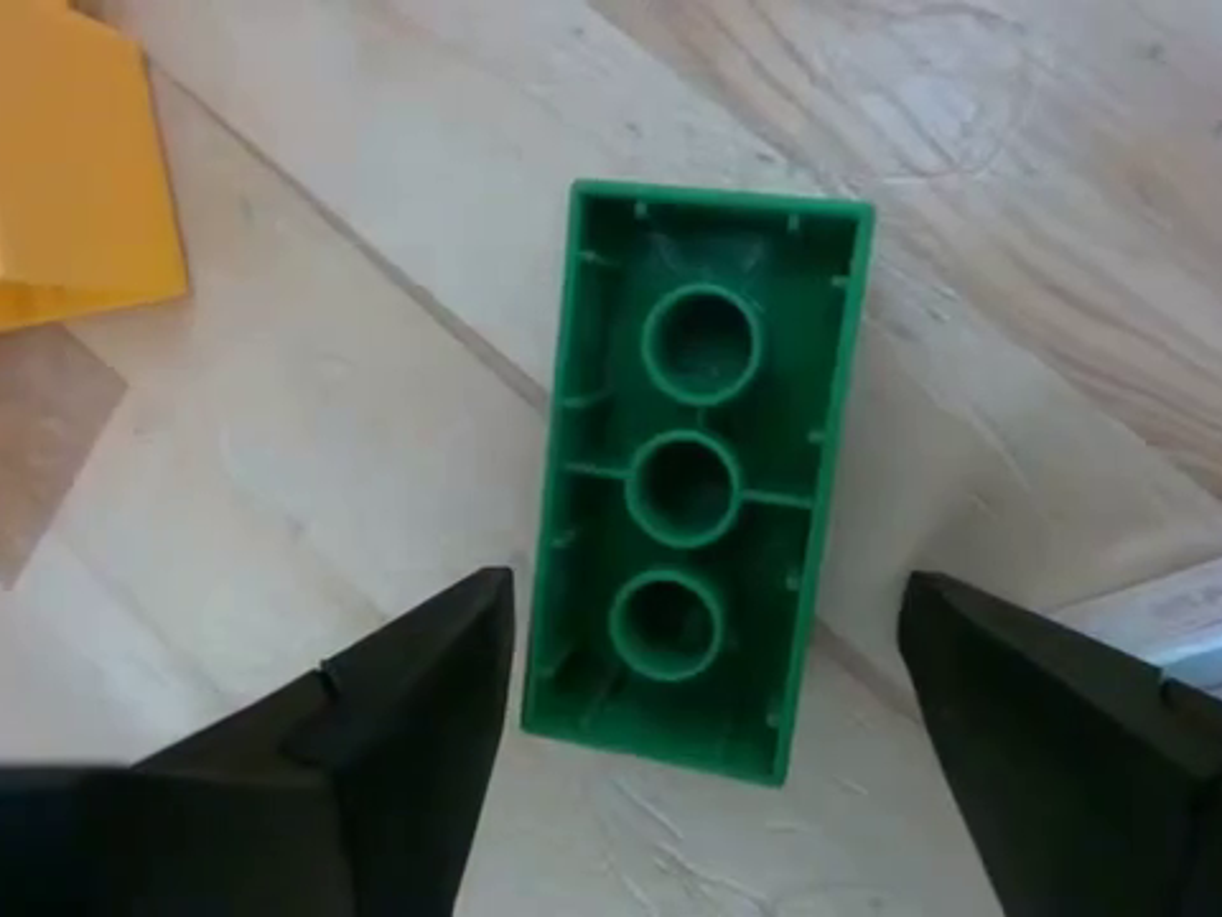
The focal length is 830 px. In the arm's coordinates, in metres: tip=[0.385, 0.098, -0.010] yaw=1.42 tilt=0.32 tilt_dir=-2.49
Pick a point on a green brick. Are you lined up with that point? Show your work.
Green brick: pixel (696, 472)
Spot straight below the gripper: (717, 602)
Offset right in the picture ≈ -0.002 m
Offset up in the picture ≈ 0.019 m
Picture right, in the arm's axes = (cos(yaw), sin(yaw)) = (cos(1.42), sin(1.42)) = (0.150, 0.989)
Picture up, in the arm's axes = (-sin(yaw), cos(yaw)) = (-0.989, 0.150)
Move = offset right × picture right + offset up × picture up = -0.002 × (0.150, 0.989) + 0.019 × (-0.989, 0.150) = (-0.019, 0.001) m
New position = tip + move = (0.385, 0.098) + (-0.019, 0.001) = (0.366, 0.099) m
Length of the move = √((-0.019)² + 0.001²) = 0.019 m
Lined up (within 0.02 m)? 0.019 < 0.02, so yes
